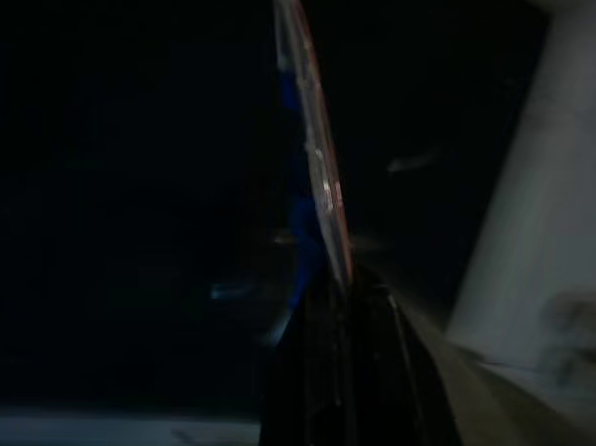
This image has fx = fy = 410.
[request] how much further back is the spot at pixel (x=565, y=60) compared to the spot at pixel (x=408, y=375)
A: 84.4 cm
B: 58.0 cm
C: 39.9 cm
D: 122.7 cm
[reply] A
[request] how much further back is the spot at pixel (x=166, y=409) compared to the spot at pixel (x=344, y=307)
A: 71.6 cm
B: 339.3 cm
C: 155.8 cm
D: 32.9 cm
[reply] A
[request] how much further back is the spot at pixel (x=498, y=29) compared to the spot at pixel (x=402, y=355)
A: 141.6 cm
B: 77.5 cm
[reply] B
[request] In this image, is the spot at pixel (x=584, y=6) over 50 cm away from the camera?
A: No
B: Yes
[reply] B
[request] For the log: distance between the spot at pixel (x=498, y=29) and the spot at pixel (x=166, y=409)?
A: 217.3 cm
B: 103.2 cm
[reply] B
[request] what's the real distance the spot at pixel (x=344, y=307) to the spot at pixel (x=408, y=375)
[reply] 1.9 cm
